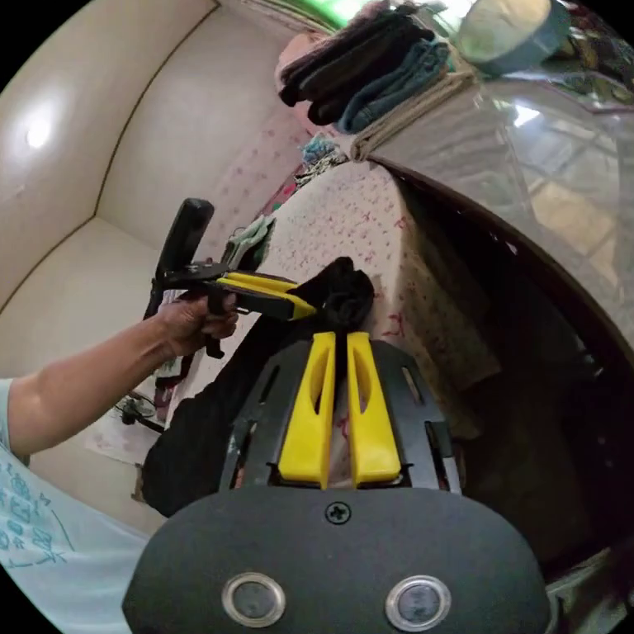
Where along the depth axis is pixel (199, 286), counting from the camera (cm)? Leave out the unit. 23.5
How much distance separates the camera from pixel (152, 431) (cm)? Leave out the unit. 179.1
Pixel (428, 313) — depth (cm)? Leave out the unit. 27.4
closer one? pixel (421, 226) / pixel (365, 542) pixel (365, 542)
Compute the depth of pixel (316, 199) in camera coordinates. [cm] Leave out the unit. 66.0
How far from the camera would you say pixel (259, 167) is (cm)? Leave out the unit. 243.5
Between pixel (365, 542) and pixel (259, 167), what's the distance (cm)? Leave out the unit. 310.5
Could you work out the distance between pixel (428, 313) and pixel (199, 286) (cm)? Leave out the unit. 27.5
